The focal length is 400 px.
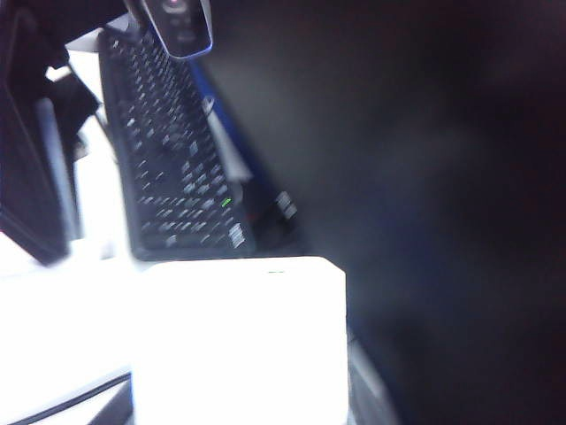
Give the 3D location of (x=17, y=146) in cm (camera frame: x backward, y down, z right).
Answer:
(-14.5, -2.3, -9.7)

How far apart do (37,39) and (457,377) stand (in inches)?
14.33

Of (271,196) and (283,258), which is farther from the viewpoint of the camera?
(271,196)

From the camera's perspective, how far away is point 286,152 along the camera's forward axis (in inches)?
17.41

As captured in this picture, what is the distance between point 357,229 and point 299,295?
1.024ft

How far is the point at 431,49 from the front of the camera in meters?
0.309

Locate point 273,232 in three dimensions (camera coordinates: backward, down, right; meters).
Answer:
(-0.536, 0.028, -0.019)

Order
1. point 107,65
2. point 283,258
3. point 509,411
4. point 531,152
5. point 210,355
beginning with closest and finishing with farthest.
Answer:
1. point 210,355
2. point 531,152
3. point 509,411
4. point 283,258
5. point 107,65

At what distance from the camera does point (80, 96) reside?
17.9cm

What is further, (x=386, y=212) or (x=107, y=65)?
(x=107, y=65)

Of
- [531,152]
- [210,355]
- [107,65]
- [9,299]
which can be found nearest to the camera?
[210,355]

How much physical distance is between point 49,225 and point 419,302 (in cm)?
29.8

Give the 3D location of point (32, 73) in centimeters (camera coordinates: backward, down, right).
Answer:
(-14.8, -5.1, -9.4)

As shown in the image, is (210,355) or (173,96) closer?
(210,355)

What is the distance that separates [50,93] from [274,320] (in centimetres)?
13.6

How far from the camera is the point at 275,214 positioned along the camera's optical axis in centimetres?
53.8

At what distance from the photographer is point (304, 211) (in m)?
0.437

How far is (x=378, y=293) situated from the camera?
0.383 metres

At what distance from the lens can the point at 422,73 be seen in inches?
12.47

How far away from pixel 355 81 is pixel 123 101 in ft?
1.204

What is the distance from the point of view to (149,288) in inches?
3.19

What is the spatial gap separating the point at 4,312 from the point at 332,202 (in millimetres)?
323

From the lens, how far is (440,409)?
35.5cm
